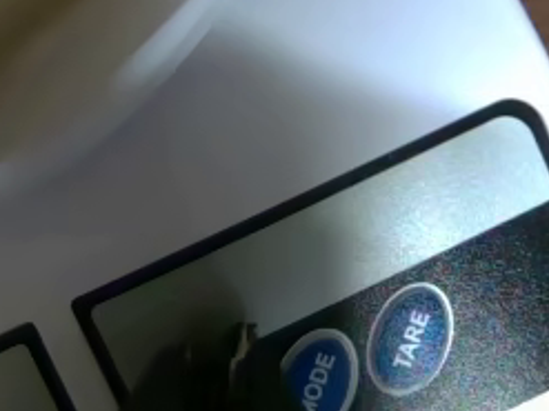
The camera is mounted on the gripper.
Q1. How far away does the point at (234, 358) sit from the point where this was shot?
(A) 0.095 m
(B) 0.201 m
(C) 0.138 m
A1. (A)

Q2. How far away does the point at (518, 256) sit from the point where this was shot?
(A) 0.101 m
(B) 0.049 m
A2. (A)

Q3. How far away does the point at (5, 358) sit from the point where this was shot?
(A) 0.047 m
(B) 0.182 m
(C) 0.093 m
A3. (C)

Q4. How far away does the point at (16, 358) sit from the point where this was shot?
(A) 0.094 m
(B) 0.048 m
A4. (A)

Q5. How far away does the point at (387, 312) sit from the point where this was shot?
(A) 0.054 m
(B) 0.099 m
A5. (B)

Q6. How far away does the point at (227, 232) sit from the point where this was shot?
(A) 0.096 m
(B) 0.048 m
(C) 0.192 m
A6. (A)

